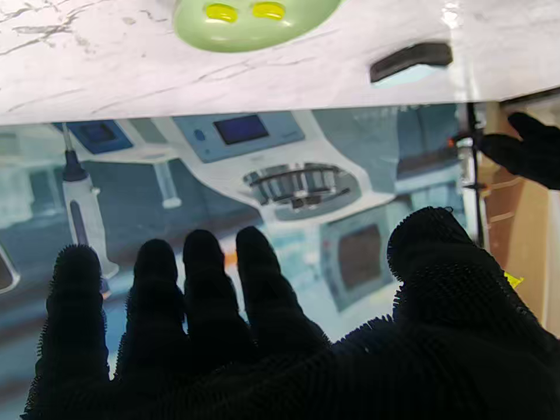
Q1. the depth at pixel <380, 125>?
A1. 1020 mm

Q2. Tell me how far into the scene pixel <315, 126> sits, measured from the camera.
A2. 880 mm

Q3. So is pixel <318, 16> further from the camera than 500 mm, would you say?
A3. no

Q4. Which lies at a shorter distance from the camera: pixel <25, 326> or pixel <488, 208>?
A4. pixel <25, 326>

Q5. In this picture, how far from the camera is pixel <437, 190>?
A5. 1140 mm

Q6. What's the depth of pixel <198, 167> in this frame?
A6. 677 mm

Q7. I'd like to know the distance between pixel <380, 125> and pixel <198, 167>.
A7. 611 mm

